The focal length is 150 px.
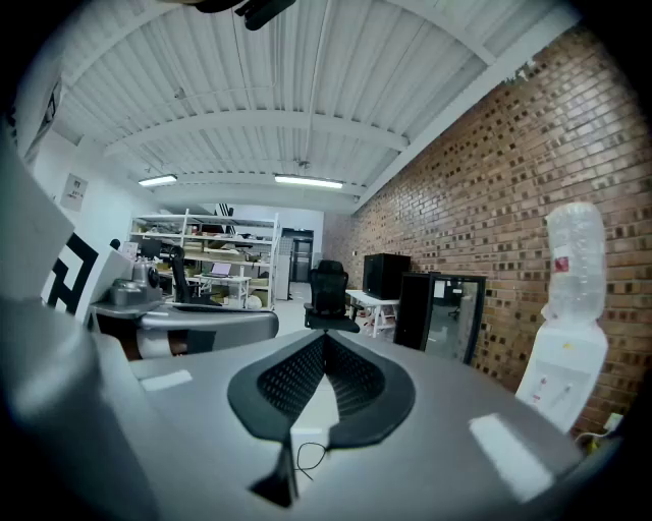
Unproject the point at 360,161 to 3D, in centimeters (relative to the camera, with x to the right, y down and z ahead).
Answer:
(57.3, -165.7, 241.0)

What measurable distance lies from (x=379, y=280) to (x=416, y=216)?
2.803 feet

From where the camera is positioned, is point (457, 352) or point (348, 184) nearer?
point (457, 352)

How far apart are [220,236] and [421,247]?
3.217 meters

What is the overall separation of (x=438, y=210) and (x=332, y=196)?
267.1cm

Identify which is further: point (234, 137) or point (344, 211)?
point (344, 211)

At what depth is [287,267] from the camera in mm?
4108

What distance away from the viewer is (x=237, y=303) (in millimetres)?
2499

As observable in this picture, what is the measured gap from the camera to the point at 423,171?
144.0cm

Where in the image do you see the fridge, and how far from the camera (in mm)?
(441, 314), 830 mm

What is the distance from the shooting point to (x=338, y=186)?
2.571 metres

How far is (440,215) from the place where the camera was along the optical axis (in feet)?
4.061

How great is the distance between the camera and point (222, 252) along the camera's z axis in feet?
7.974

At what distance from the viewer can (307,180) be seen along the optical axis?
2407 mm

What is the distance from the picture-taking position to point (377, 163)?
2.409 metres

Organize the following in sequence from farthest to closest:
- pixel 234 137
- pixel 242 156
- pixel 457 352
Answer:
pixel 242 156, pixel 234 137, pixel 457 352

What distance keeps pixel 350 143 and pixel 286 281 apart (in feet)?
11.448

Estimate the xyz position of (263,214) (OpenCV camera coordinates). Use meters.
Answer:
(-2.238, -1.458, 5.045)
